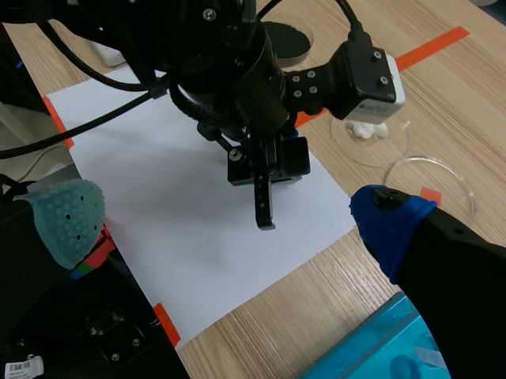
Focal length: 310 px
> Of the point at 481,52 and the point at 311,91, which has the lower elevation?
the point at 481,52
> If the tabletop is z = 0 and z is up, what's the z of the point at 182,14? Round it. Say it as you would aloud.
eight inches
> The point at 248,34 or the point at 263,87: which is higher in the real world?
the point at 248,34
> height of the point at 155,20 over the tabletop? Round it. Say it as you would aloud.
seven inches
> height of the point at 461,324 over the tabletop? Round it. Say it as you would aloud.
eight inches
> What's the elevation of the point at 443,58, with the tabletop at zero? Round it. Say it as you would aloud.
zero inches
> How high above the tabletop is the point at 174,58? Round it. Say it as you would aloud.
seven inches
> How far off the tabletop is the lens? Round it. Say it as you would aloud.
eleven inches
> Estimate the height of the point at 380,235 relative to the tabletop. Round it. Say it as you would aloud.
seven inches
